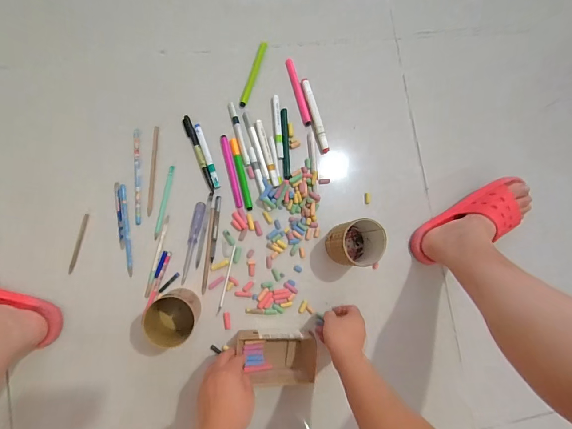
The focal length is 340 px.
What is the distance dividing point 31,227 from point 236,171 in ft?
1.238

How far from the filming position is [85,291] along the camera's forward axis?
57.7cm

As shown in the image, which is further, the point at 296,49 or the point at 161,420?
the point at 296,49

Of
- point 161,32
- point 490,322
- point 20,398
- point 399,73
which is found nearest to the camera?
point 490,322

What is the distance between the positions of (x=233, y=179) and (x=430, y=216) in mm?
400

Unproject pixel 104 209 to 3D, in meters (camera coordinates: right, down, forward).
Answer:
(-0.328, -0.010, 0.597)

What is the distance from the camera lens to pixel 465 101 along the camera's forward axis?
80.5 cm

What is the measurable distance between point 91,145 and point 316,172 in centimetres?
42.5

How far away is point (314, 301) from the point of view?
64.5cm

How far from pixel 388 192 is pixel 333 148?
0.140 meters

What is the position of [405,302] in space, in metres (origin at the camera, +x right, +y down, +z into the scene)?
(0.233, 0.172, 0.673)

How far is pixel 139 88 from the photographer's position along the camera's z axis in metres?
0.633

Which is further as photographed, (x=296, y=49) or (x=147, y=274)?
(x=296, y=49)

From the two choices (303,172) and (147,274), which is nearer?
(147,274)

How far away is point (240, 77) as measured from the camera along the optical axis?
2.286ft

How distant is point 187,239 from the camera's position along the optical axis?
61.5 centimetres

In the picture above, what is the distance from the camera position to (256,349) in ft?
1.993

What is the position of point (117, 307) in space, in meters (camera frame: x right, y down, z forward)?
(-0.295, 0.162, 0.581)

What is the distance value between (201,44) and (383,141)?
419 mm

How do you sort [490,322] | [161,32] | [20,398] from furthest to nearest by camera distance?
[161,32] > [20,398] > [490,322]

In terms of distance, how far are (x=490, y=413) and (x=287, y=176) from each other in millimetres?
587

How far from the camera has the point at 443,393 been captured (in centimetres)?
70.4

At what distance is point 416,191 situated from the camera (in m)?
0.698
